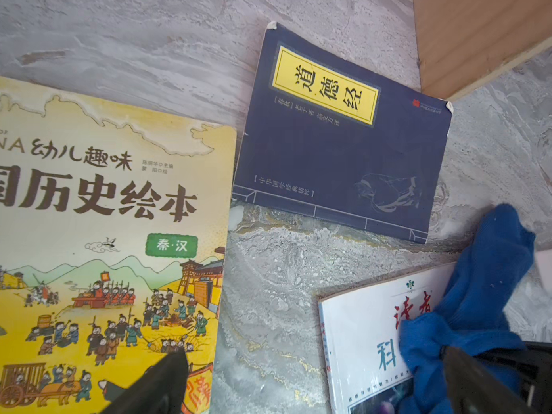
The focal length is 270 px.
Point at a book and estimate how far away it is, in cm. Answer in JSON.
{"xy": [344, 138], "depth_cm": 22.9}
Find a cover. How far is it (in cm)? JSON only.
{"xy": [370, 376], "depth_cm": 22.7}
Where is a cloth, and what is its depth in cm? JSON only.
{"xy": [465, 323], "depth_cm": 23.6}
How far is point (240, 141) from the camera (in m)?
0.21
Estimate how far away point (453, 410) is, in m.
0.09
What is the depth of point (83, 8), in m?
0.18
